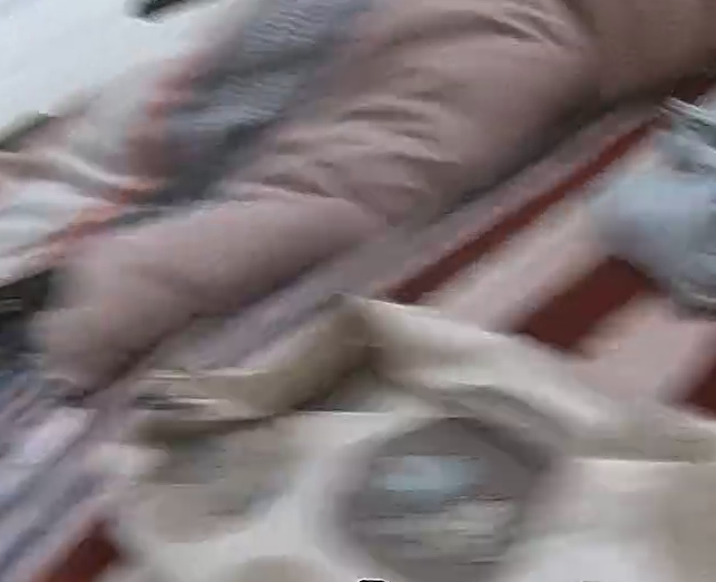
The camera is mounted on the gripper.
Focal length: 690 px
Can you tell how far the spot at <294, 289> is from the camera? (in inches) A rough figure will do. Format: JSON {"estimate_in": 25}
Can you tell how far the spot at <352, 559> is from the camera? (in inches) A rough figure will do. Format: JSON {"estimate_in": 10}
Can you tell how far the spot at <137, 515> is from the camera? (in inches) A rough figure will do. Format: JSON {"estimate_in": 13}
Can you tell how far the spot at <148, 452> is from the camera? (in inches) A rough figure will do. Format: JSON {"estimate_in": 15}
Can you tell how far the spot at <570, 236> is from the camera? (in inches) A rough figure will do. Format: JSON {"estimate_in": 20}
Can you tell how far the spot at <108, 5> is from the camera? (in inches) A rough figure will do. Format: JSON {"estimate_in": 53}
